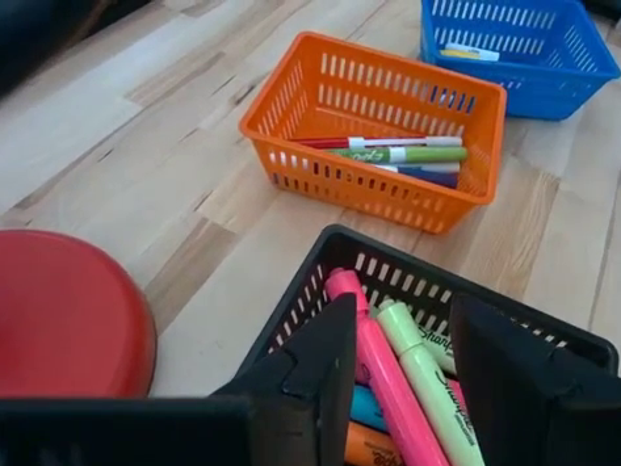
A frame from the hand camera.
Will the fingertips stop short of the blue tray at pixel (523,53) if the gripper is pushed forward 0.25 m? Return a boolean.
True

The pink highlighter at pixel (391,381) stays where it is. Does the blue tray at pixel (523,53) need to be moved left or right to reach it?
left

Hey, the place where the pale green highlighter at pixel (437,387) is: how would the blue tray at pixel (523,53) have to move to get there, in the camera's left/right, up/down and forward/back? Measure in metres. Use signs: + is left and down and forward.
(0.121, 0.253, -0.220)

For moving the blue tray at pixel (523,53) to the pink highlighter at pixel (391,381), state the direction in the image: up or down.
down

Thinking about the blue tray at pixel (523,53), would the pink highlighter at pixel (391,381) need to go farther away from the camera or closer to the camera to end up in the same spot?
farther

